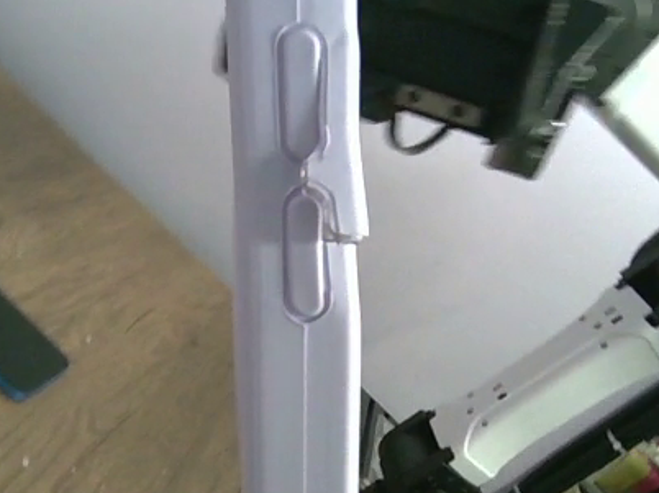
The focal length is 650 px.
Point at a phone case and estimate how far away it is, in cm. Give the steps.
Location: (292, 352)
Edges: (235, 336), (360, 331)
Span in the image = sqrt((360 - 235)^2 + (336 - 331)^2) = 125 px
Physical span: about 1.2 cm
Distance from the camera = focal length * physical span / span in the image = 650 * 1.2 / 125 = 6.2 cm
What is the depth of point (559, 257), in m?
0.79
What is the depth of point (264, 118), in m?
0.06
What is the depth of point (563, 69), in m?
0.22
